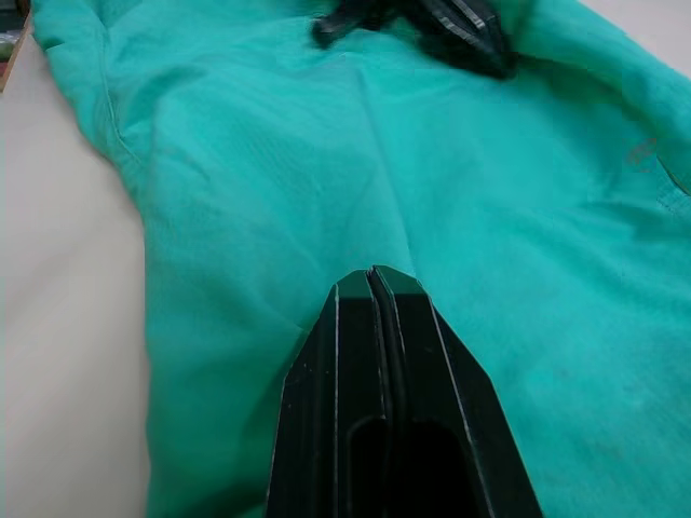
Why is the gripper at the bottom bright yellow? The gripper at the bottom is black, not yellow.
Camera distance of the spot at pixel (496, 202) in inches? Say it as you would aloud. five inches
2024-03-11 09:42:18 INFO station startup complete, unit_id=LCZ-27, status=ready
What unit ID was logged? The logged unit ID is LCZ-27.
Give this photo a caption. A black gripper points over a rumpled teal garment on a pale surface.
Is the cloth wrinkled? Yes, it has creases.
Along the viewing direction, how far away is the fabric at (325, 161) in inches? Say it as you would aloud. five inches
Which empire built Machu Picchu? The Inca Empire
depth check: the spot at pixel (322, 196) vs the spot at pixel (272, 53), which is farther the spot at pixel (272, 53)
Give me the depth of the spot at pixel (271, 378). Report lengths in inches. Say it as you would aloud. three inches
